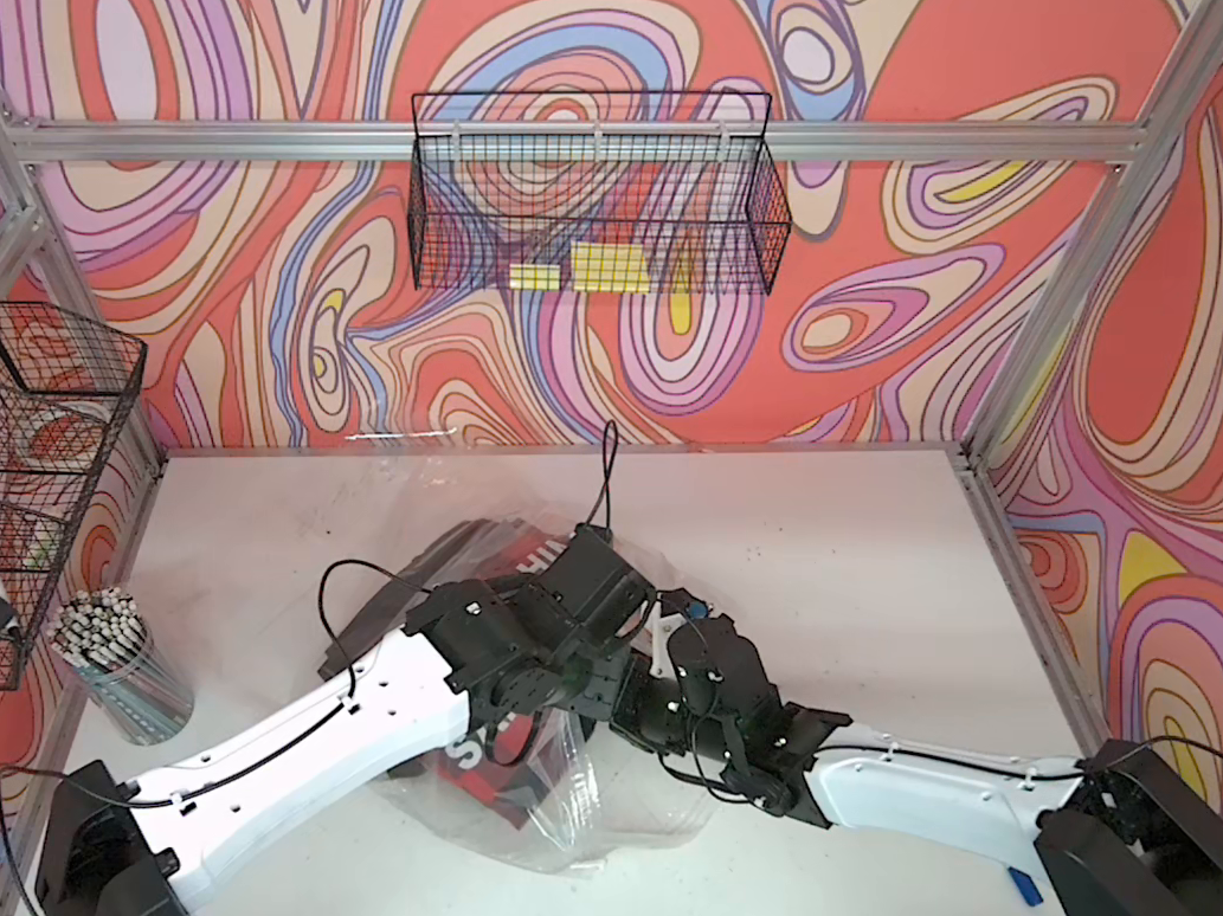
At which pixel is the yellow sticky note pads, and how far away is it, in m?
(594, 271), 0.847 m
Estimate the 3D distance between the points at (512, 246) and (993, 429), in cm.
72.6
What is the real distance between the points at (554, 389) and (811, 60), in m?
0.495
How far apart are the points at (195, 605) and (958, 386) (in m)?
1.057
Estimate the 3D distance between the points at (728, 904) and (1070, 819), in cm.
46.0
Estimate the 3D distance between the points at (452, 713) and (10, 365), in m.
0.680
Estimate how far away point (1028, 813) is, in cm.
48.7
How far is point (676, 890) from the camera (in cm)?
85.2
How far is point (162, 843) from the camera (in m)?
0.421
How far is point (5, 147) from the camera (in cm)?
89.7
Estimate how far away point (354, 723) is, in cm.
47.6
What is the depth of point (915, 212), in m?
1.009
